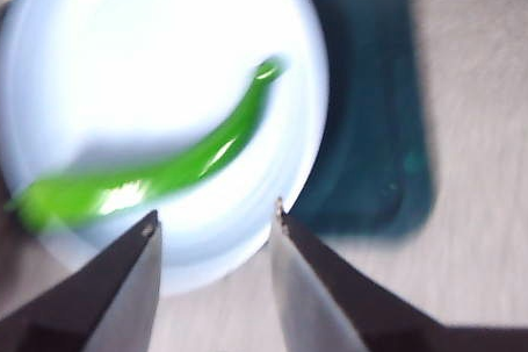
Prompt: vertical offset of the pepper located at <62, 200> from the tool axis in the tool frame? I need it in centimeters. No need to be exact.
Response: down: 7 centimeters

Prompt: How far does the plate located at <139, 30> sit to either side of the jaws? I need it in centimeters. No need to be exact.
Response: left: 4 centimeters

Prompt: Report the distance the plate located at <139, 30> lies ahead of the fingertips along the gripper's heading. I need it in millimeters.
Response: 183 millimeters

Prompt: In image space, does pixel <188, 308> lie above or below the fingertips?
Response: below

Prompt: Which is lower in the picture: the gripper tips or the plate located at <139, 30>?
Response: the gripper tips

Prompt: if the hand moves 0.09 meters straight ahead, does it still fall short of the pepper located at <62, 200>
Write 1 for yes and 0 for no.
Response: 1

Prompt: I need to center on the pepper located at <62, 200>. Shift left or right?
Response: left

